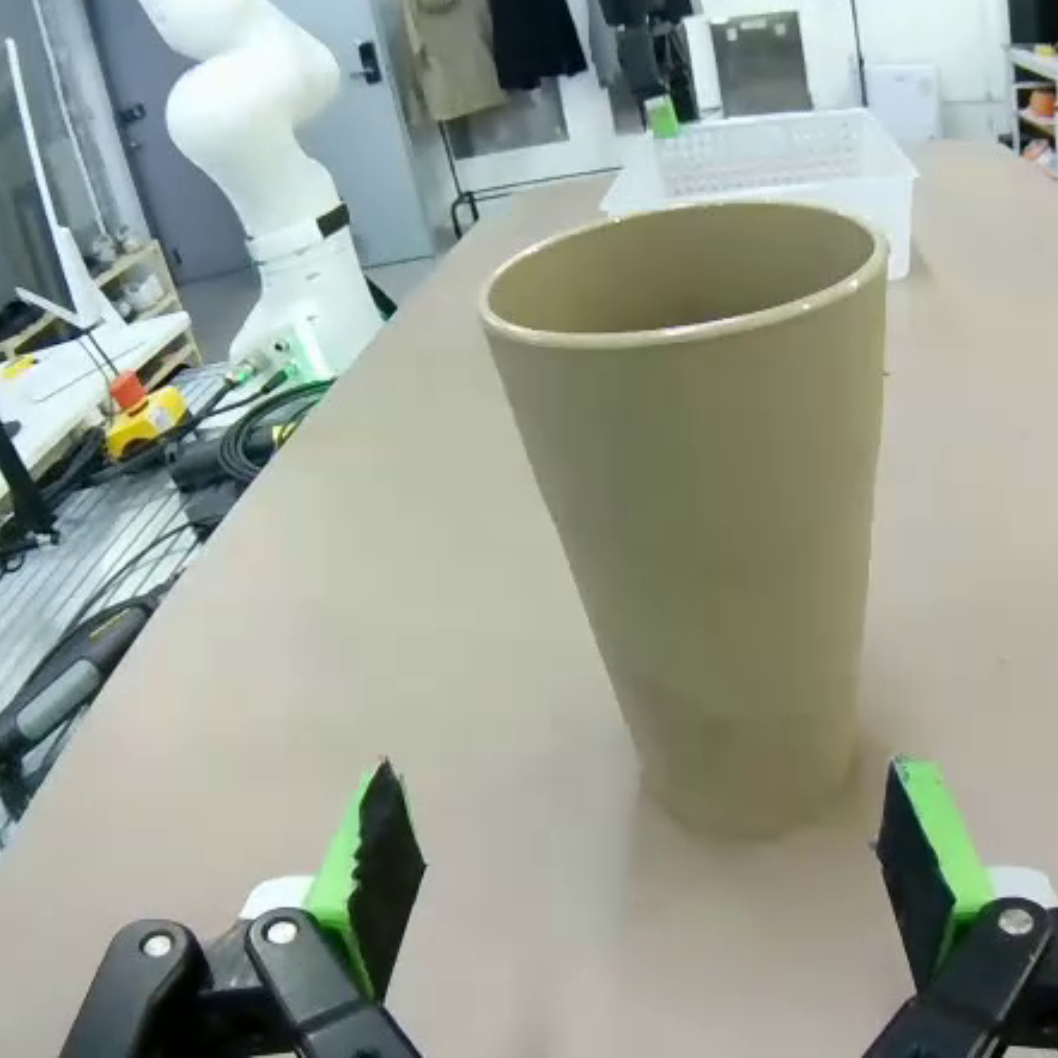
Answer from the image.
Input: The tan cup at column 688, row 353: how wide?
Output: roughly 7.1 centimeters
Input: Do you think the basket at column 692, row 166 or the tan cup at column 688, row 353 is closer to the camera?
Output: the tan cup
